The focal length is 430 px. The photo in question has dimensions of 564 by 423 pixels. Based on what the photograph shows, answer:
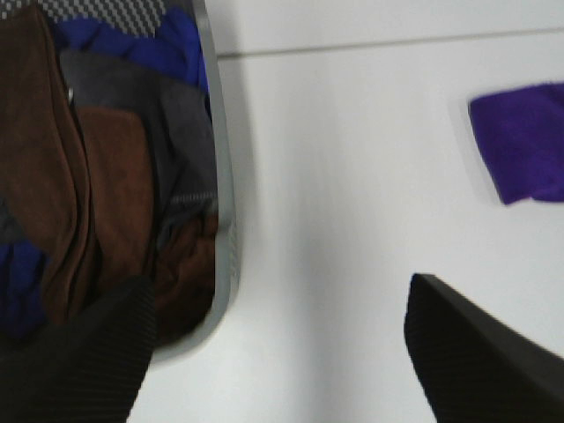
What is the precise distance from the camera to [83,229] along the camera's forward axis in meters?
0.374

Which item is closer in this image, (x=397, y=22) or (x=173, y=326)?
(x=173, y=326)

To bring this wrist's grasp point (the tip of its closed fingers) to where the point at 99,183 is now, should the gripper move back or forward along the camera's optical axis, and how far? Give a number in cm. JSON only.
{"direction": "forward", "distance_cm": 26.2}

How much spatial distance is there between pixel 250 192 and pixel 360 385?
23.4 cm

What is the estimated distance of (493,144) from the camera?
0.501m

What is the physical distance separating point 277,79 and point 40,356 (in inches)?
19.35

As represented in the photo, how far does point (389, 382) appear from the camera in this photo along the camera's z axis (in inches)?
17.55

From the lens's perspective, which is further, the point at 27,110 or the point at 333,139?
the point at 333,139

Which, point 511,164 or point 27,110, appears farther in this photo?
point 511,164

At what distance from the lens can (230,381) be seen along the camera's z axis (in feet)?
1.468

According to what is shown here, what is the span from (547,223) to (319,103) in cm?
29.1

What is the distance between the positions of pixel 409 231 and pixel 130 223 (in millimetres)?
295

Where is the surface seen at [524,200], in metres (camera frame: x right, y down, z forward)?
(0.276, 0.009, 0.496)

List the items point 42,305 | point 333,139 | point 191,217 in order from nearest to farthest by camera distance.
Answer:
point 42,305 < point 191,217 < point 333,139

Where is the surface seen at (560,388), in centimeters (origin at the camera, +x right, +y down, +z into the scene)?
(4.4, 3.1, 6.8)

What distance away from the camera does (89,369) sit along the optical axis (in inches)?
3.24

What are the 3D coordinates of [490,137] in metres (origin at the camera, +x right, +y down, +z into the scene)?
(0.241, -0.063, 0.502)

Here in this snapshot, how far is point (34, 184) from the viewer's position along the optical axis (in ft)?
1.268

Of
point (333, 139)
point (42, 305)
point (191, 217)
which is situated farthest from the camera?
point (333, 139)

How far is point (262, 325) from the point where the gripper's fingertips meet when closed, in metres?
0.358

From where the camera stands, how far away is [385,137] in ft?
1.697

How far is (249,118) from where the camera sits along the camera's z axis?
525mm

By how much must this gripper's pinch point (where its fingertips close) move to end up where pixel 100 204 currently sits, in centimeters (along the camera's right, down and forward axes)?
(-15.6, -2.1, 25.9)

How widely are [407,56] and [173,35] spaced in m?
0.284

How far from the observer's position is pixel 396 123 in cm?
52.2

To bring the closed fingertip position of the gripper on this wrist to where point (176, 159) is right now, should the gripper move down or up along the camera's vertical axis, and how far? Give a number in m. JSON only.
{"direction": "up", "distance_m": 0.064}

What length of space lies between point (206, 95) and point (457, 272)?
326 millimetres
